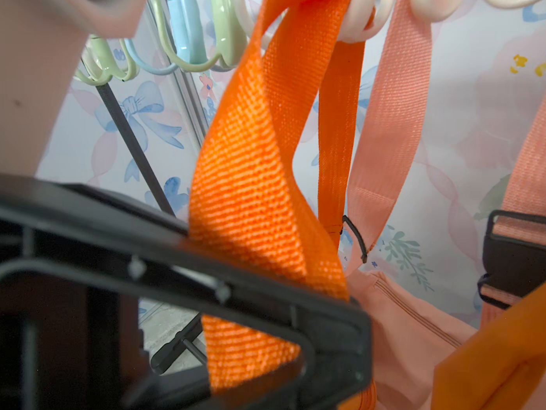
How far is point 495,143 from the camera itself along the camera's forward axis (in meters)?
0.304

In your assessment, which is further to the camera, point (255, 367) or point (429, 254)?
point (429, 254)

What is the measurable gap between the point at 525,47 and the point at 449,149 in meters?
0.118

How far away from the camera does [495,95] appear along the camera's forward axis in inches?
11.23

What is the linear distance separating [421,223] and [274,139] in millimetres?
433

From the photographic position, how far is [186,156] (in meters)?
0.690

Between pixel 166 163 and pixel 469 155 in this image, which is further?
pixel 166 163

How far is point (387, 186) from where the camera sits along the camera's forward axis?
6.82 inches

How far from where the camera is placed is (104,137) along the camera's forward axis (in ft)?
1.813

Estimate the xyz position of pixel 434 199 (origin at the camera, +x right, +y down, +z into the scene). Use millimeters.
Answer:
(247, -7, 386)

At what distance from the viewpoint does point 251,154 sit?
2.47 inches

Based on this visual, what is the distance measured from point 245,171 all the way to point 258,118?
0.012 meters

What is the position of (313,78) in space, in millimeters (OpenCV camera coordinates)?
(14, -39, 88)

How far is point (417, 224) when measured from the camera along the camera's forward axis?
1.386 feet

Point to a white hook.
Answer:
(361, 17)

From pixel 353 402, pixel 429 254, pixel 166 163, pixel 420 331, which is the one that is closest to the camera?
pixel 353 402

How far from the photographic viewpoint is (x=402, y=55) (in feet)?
0.420

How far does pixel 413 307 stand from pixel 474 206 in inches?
6.19
